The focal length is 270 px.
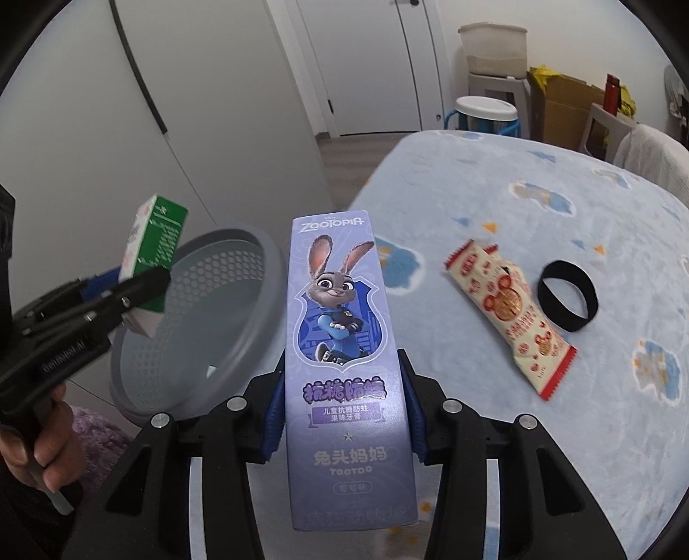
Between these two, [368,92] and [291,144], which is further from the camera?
[368,92]

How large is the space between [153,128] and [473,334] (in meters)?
0.644

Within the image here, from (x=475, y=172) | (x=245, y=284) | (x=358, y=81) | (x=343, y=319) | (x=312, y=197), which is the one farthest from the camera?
(x=358, y=81)

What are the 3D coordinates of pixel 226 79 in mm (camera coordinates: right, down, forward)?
(-306, -542, 472)

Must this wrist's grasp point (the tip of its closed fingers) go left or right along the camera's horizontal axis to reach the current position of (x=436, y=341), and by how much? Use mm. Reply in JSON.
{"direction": "right", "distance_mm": 63}

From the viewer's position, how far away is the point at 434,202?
27.4 cm

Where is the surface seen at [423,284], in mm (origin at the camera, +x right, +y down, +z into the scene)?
(64, -3, 208)

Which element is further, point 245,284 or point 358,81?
point 358,81

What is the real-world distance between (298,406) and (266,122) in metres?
0.805

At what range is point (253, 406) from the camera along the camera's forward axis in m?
0.078

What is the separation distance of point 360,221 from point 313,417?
100 mm

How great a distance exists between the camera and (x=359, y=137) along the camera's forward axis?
1693 millimetres

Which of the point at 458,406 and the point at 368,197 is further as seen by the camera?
the point at 368,197

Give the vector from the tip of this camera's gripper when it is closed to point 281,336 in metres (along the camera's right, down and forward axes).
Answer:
(-0.053, 0.002, 0.080)

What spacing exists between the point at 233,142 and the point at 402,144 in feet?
1.468

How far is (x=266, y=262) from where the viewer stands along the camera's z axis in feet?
0.787

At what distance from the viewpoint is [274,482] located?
0.135 metres

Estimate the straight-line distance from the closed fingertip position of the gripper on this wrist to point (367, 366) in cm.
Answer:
3.6

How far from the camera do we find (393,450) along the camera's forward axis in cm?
7.7

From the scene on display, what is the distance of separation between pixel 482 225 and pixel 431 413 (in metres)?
0.219

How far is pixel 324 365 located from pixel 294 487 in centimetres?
4.8

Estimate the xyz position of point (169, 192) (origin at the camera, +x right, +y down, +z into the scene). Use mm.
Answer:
(-383, -210, 455)

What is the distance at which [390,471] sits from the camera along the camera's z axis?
0.072 meters

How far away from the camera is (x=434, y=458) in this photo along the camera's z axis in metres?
0.064

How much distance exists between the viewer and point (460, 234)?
0.234m

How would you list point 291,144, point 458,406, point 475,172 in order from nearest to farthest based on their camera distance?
point 458,406, point 475,172, point 291,144

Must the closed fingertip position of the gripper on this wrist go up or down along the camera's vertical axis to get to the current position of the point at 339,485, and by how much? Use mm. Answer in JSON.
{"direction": "down", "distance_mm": 29}
